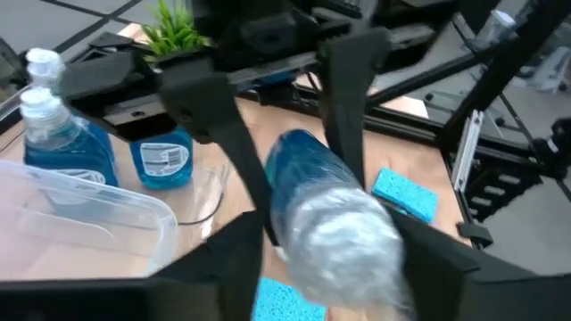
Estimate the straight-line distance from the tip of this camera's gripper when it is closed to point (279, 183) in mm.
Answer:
19

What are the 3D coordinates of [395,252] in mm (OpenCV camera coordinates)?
(30, 25, 81)

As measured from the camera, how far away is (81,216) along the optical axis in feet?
0.828

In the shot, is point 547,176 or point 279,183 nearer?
point 279,183

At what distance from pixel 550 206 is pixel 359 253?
95.87 inches

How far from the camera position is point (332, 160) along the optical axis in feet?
0.385

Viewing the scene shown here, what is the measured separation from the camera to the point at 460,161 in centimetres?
53.9

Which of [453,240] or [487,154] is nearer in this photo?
[453,240]

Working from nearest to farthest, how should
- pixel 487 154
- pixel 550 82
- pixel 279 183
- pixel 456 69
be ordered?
1. pixel 279 183
2. pixel 456 69
3. pixel 487 154
4. pixel 550 82

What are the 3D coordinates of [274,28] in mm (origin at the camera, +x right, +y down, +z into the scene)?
(-6, -58, 123)

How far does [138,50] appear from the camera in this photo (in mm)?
589

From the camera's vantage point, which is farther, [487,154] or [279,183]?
[487,154]

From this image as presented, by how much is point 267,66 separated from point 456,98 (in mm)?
2678

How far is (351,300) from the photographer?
8.1 cm

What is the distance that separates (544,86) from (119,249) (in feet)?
8.395

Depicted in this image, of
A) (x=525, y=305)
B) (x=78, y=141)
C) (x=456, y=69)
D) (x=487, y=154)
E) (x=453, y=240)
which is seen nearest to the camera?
(x=525, y=305)

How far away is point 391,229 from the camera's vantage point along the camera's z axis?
0.275 feet

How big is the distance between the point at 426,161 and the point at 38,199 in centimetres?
58.6

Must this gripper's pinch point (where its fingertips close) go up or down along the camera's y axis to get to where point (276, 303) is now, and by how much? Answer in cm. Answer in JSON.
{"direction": "down", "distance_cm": 13.5}

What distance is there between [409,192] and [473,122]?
0.199m

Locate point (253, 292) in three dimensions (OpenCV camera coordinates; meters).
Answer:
(-0.010, 0.040, 0.088)

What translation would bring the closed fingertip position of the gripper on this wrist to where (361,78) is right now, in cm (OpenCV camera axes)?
(2.3, -5.7, 1.9)

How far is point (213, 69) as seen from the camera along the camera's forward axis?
0.131 m

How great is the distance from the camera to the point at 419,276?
7.2cm

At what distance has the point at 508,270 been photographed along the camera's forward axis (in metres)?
0.058

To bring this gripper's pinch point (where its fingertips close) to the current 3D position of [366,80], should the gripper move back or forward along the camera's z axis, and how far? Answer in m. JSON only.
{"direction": "forward", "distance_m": 0.019}

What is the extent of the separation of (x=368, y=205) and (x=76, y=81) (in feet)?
0.412
